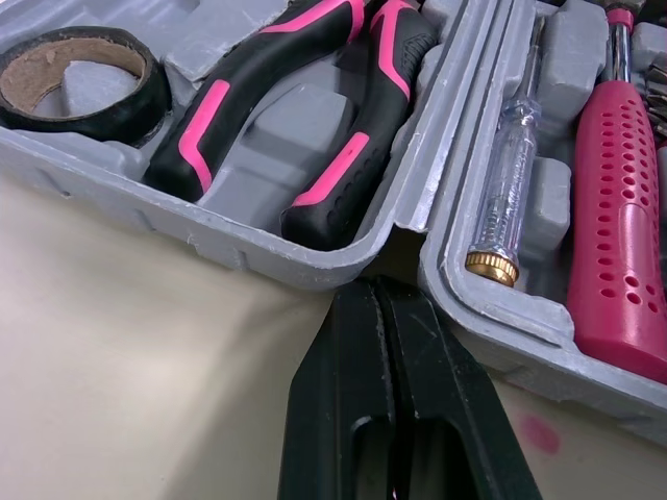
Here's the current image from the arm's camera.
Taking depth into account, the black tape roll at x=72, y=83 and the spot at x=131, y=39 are 0.8 inches apart.
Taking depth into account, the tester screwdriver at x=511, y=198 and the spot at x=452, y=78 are 1.4 inches apart.
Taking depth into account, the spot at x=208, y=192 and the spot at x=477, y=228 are 2.6 inches apart.
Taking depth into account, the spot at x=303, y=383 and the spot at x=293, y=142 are 2.6 inches apart.
